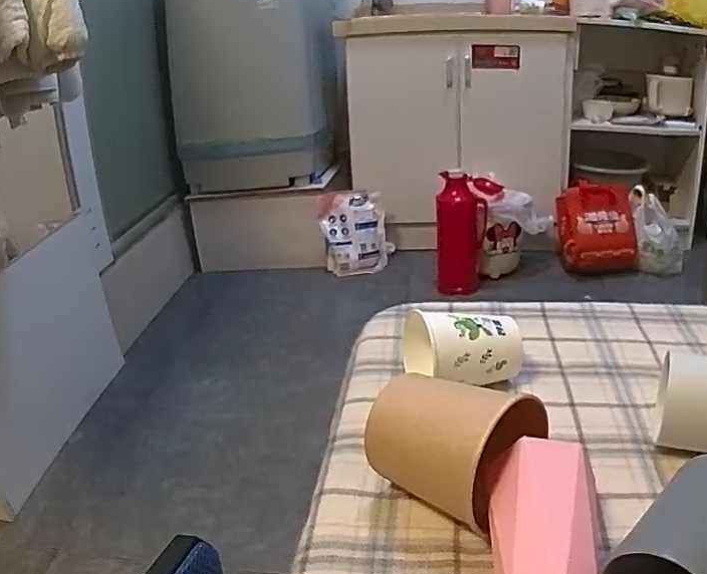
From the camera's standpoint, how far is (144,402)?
57.51 inches

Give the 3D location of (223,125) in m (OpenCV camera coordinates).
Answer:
(-0.436, -0.528, 1.953)

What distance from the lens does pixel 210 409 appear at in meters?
1.409

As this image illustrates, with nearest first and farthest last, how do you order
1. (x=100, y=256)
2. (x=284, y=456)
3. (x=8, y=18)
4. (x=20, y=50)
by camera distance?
1. (x=8, y=18)
2. (x=20, y=50)
3. (x=284, y=456)
4. (x=100, y=256)

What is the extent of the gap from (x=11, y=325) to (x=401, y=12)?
5.442 ft

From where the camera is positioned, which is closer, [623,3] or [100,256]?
[100,256]

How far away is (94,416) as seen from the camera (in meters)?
1.424

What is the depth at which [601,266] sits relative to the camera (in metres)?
1.838

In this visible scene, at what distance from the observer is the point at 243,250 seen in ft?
6.976

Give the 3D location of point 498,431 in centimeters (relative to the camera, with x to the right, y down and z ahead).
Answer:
(8.5, 8.5, 34.9)

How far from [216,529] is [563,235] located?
4.550 ft

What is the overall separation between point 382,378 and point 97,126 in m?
1.414

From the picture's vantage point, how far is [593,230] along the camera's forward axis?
1805 mm

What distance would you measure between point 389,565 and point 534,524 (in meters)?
0.099

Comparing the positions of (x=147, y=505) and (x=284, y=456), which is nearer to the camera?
(x=147, y=505)

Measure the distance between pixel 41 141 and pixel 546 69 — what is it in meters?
1.451

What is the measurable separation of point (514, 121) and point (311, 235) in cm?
75.3

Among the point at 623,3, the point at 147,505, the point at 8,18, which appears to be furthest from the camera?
the point at 623,3

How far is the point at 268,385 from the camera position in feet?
4.848

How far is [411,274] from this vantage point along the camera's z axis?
1.975m

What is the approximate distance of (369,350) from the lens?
56.4 centimetres

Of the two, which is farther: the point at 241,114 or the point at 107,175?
the point at 241,114

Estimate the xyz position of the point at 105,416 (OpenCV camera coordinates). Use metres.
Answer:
(-0.624, 0.298, 1.426)
